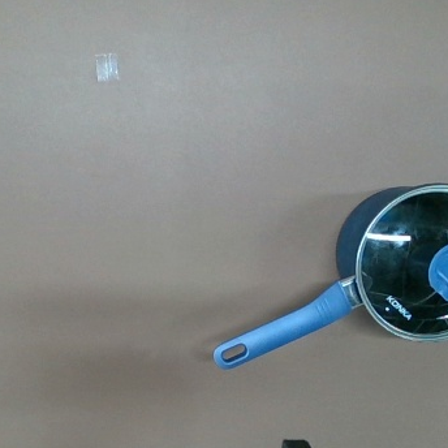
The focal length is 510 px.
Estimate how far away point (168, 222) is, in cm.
60.9
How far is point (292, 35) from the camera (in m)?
0.576
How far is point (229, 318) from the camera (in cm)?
63.0
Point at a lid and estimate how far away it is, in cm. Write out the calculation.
Pixel: (436, 252)
Endpoints: (434, 185), (434, 339)
Size in pixels = 339 - 185 = 154 px
True size ~ 16.9 cm
Distance from the camera = focal length * true size / size in pixels = 510 * 16.9 / 154 = 56.0 cm
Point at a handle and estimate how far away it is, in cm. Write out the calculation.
Pixel: (335, 304)
Endpoints: (217, 365), (356, 290)
Size in pixels = sqrt((356 - 217)**2 + (365 - 290)**2) = 158 px
True size ~ 17.3 cm
Distance from the camera = focal length * true size / size in pixels = 510 * 17.3 / 158 = 55.8 cm
